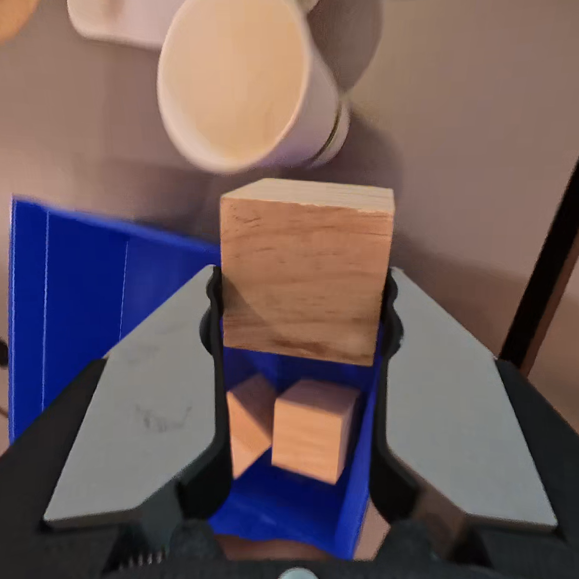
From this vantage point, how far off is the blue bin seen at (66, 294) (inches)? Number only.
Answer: 14.3
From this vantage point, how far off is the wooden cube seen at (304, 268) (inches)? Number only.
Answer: 4.8
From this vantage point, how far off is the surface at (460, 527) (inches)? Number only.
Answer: 2.4
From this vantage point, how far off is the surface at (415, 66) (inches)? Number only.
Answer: 10.9
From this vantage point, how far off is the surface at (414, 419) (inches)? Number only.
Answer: 3.0
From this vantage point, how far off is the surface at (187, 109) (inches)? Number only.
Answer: 9.5
